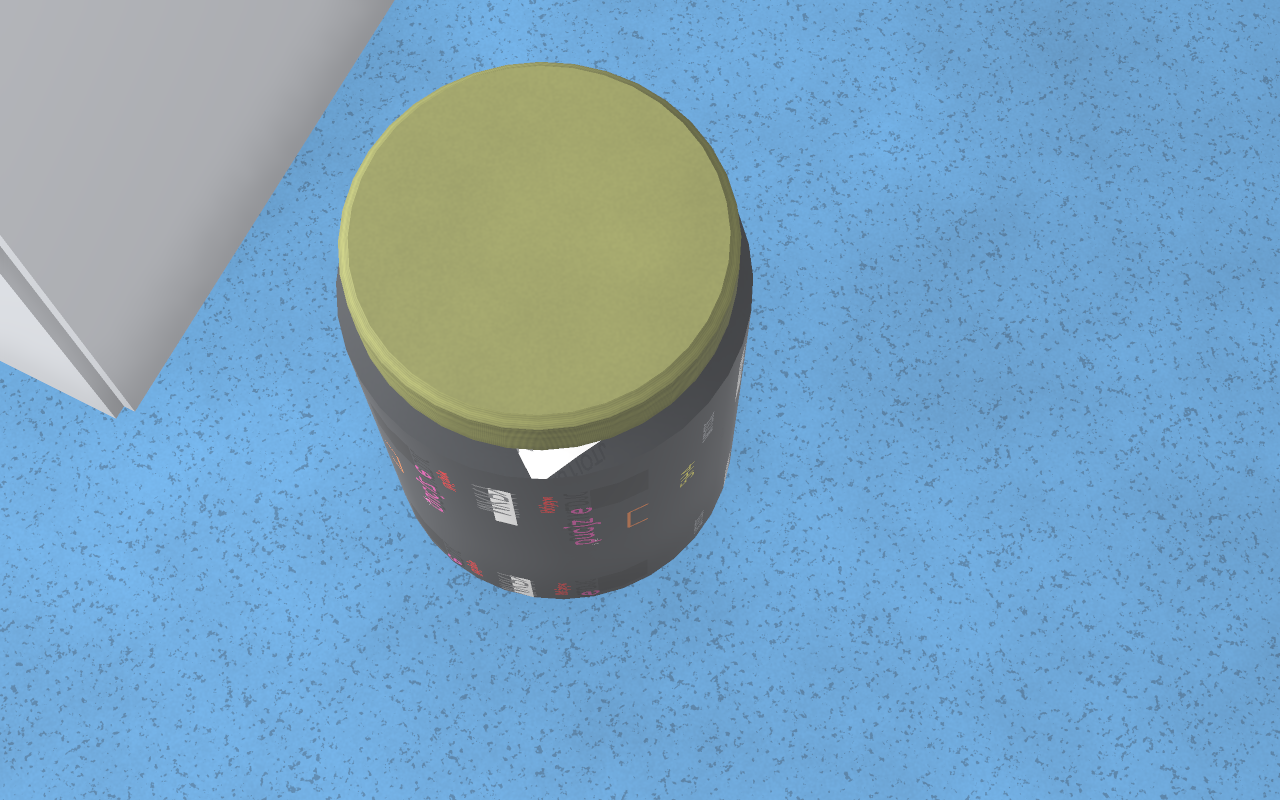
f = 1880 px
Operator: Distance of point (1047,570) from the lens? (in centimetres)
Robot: 42.9
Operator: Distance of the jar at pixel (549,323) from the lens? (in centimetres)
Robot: 32.5
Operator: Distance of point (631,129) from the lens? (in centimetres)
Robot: 33.7
